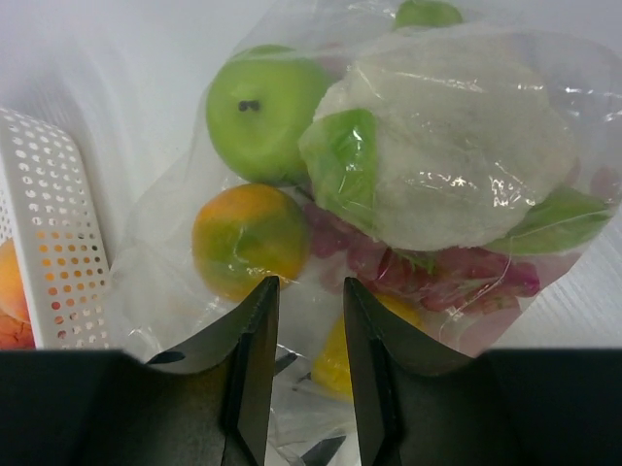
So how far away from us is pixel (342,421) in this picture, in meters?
It's 0.248 meters away.
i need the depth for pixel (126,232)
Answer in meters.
0.350 meters from the camera.
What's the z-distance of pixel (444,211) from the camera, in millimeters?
Maybe 148 millimeters.
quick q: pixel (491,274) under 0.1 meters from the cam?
no
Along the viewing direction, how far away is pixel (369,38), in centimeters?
24.0 centimeters.
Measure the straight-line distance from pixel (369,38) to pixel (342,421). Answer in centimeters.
24.8 centimeters or so.
